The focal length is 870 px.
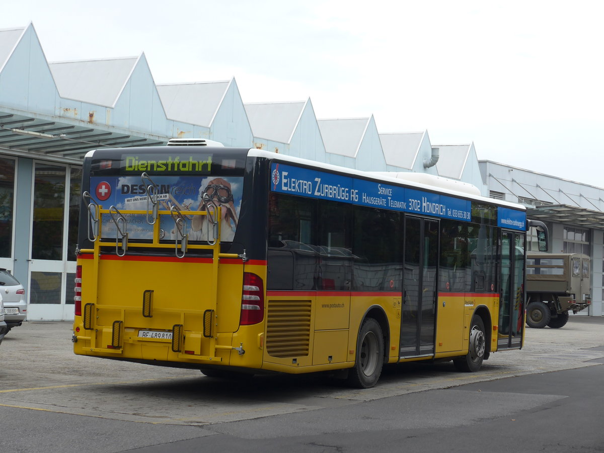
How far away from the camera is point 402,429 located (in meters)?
8.56

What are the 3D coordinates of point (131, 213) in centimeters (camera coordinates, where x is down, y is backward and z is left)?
(-15, -1027, 201)

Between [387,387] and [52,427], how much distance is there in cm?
567

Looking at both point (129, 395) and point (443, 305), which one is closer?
point (129, 395)

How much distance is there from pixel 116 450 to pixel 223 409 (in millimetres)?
2564

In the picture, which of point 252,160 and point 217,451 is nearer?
point 217,451

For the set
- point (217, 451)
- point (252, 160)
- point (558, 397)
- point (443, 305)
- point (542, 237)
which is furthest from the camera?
point (542, 237)

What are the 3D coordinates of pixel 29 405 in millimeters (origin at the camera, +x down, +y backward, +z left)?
(1848, -9023, 2810)

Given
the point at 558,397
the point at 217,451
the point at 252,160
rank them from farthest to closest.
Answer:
the point at 558,397
the point at 252,160
the point at 217,451

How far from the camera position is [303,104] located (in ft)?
108

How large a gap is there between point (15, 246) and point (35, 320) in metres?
2.13

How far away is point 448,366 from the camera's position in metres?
16.2

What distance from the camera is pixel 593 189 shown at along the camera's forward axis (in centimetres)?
5625

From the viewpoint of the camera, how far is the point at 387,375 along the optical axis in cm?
1406

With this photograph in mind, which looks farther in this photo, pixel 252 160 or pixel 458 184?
pixel 458 184

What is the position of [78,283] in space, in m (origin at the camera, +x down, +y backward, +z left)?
(0.69, -10.55, 2.70)

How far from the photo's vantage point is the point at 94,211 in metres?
10.4

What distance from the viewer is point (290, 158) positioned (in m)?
10.2

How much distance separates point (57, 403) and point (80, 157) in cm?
1676

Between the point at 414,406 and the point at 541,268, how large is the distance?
2613cm

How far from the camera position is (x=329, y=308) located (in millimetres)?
10812

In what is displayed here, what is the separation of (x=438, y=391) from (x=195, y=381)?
337 cm

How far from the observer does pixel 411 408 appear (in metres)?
10.1
